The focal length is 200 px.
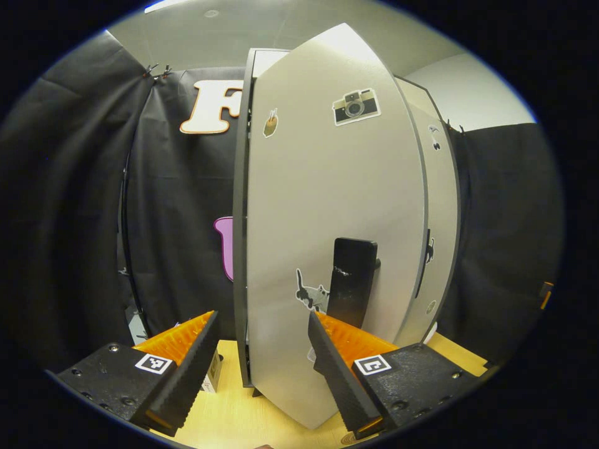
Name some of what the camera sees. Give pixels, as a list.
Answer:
- small white box (212,373)
- black handle (352,280)

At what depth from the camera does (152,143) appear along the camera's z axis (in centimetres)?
51.3

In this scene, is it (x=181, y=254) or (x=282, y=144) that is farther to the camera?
(x=181, y=254)

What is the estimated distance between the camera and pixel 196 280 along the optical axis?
0.619m

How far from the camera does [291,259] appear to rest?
236 millimetres

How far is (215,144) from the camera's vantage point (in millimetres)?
582

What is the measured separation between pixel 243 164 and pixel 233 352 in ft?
2.555

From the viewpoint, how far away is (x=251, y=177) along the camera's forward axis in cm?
29.1

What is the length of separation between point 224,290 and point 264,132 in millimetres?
628

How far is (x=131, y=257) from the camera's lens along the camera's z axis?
1.615 ft

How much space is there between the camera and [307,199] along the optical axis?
0.214 m

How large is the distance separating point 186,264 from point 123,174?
0.430 metres

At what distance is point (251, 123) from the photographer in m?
0.292

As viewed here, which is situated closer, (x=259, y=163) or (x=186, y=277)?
(x=259, y=163)

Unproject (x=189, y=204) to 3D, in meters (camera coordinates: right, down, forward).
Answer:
(-0.366, -0.080, 0.593)

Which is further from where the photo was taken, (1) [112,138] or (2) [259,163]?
(1) [112,138]

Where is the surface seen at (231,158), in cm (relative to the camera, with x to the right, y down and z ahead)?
(-21.7, -25.3, 60.1)

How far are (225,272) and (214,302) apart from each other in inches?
5.80
